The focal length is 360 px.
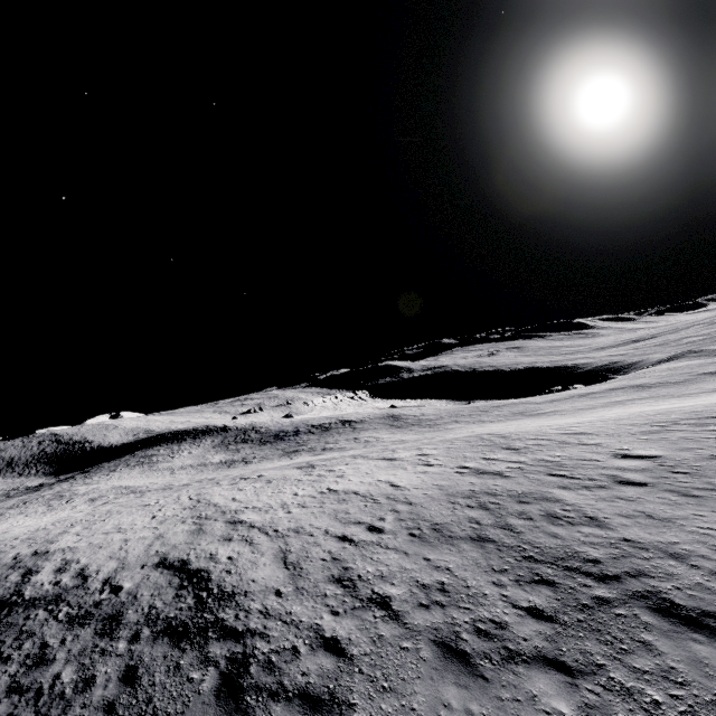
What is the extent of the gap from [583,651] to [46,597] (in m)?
13.7

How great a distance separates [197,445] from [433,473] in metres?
67.5

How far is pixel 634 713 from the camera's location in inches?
200

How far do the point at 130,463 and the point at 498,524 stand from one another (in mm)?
70609

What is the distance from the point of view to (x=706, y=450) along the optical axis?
45.5 feet

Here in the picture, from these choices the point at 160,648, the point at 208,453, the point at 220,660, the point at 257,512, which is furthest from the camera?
the point at 208,453

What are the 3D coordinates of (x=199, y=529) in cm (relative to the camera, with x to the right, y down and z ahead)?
(-599, 650, 1355)

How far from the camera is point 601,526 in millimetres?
9789

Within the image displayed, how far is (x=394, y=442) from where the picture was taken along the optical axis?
4419 cm

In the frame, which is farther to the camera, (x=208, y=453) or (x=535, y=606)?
(x=208, y=453)

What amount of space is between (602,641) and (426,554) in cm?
423

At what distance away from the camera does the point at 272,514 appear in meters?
14.1

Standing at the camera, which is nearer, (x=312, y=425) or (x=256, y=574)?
(x=256, y=574)

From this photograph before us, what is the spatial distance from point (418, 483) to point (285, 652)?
356 inches

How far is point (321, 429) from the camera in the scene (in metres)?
66.8

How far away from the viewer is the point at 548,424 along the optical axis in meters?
28.5

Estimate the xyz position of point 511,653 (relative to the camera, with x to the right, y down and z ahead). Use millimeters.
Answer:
(2714, 5221, 6316)

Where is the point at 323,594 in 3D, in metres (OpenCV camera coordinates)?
(-0.83, 5.76, 8.71)

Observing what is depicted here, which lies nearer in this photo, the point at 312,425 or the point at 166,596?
the point at 166,596

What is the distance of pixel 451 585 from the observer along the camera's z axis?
27.3ft

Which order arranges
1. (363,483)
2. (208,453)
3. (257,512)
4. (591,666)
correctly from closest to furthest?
(591,666) → (257,512) → (363,483) → (208,453)

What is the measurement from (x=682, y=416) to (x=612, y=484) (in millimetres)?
13016

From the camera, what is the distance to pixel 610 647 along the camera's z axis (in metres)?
6.16
